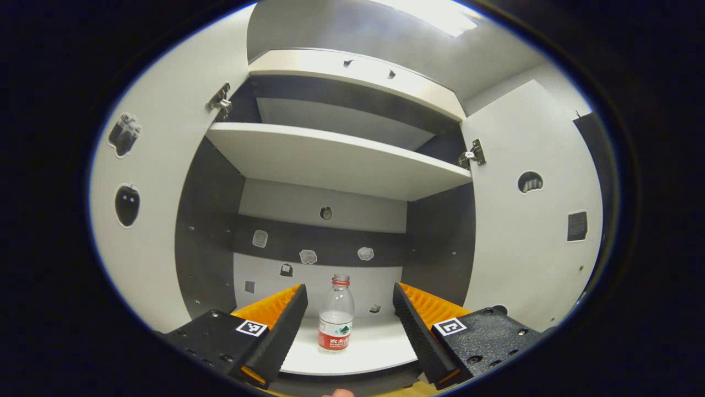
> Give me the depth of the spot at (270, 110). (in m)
Approx. 0.35m.
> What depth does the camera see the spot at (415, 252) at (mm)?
Approx. 454mm.
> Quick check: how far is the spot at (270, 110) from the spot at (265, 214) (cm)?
Approx. 31cm.
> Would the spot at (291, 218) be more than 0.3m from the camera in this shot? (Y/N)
Y.
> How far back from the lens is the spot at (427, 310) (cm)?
Approx. 9cm.
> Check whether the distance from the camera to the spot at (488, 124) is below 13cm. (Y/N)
N.
